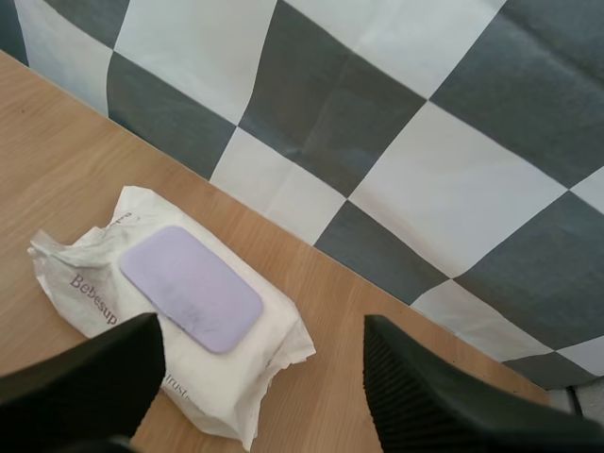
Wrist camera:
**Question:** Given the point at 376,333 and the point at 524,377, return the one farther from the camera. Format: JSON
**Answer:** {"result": "point at 524,377"}

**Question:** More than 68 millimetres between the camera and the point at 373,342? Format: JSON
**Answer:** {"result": true}

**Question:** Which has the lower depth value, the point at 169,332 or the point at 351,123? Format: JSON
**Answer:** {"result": "point at 169,332"}

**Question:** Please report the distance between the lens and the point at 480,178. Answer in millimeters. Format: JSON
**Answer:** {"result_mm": 350}

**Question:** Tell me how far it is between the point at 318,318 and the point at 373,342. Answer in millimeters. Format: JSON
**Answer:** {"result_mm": 317}

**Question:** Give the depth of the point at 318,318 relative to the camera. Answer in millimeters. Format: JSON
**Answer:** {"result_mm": 416}

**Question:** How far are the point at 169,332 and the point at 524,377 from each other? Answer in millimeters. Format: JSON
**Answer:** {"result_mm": 488}

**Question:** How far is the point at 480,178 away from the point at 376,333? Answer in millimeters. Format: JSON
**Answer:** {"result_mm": 299}

